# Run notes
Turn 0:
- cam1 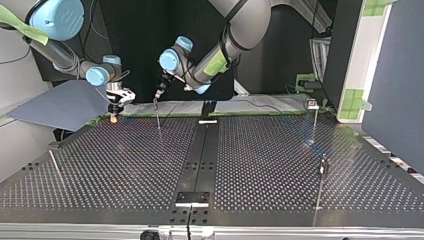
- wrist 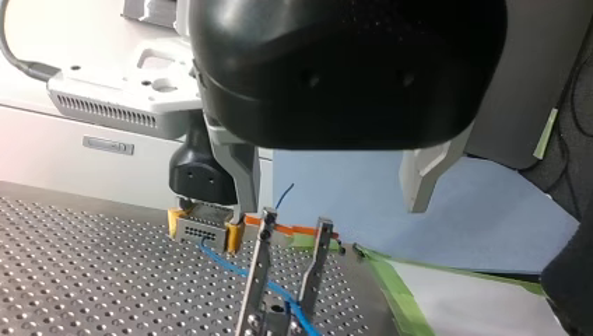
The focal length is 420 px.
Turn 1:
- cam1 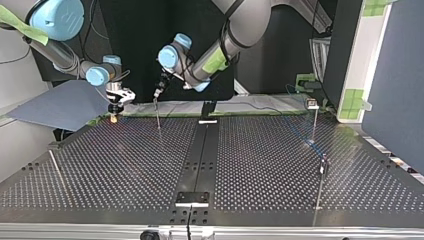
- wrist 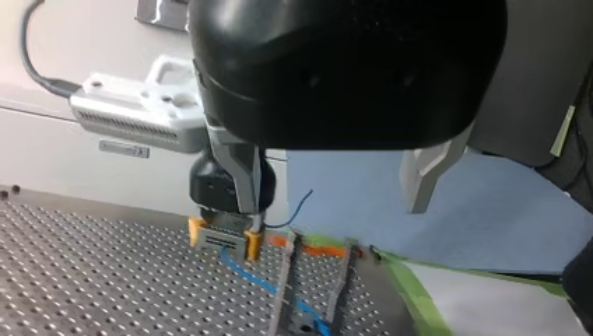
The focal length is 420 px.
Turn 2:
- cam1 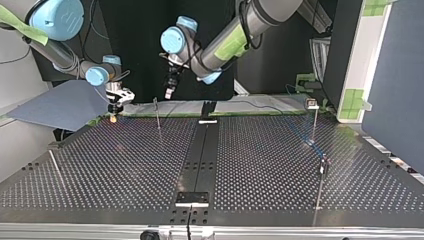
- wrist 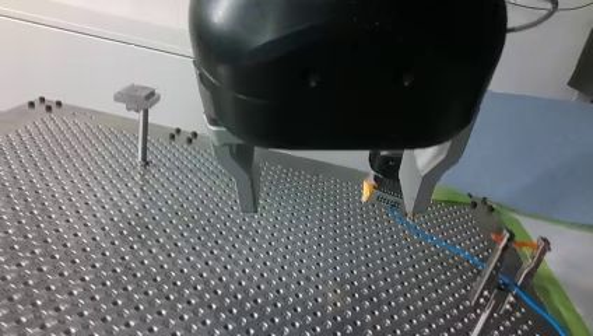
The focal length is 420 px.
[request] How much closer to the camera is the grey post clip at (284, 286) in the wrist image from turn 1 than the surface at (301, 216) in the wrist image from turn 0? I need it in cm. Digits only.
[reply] 62.0
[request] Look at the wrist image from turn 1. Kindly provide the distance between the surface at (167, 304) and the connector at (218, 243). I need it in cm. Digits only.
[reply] 8.8
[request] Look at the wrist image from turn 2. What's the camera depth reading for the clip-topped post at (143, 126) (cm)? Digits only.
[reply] 59.0
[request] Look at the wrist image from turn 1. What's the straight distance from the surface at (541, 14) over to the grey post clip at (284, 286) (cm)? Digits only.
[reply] 113.2
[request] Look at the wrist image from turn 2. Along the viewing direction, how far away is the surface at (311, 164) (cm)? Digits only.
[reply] 74.5
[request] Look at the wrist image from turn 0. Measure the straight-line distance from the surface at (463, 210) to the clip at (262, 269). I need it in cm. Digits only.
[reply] 79.9
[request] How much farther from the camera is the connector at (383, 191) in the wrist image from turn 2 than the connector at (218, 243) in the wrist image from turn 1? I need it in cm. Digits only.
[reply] 11.4
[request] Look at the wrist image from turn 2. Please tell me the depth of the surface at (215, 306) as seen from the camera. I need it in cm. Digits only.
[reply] 40.2
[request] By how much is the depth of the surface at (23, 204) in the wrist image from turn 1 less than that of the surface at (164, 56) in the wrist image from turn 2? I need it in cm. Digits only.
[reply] 62.5
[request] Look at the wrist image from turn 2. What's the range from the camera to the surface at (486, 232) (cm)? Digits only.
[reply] 65.5
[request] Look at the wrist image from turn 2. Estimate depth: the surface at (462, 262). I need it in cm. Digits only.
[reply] 56.1
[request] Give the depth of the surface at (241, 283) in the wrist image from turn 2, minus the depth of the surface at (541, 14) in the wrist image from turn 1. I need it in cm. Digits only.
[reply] -59.5
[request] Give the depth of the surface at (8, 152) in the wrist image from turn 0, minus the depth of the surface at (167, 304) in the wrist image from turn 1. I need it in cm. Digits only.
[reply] 60.5
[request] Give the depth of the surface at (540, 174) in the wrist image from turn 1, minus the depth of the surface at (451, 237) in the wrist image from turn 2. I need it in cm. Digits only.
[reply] 48.0
